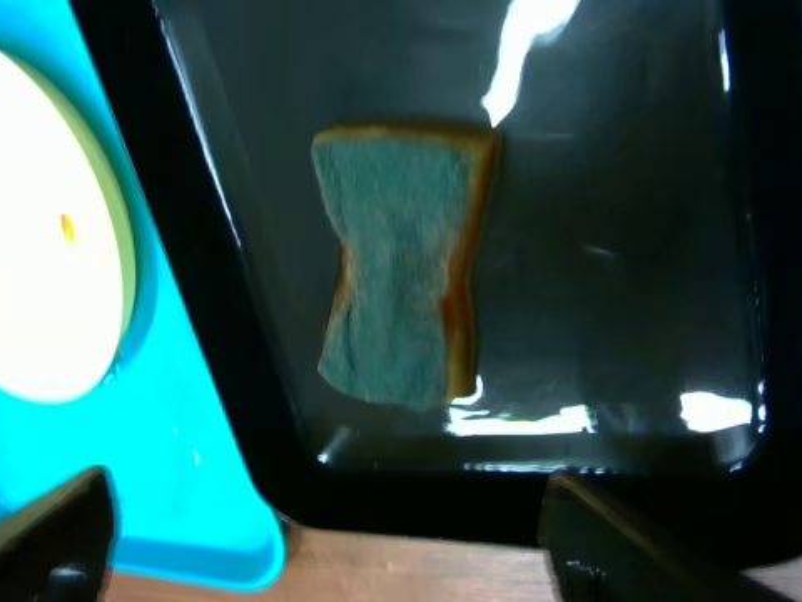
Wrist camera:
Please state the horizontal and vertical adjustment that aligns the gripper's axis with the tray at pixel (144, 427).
left: 0.105 m; down: 0.123 m
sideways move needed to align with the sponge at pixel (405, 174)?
right: 0.023 m
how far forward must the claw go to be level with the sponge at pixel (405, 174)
0.092 m
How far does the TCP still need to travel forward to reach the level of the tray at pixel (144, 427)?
0.177 m
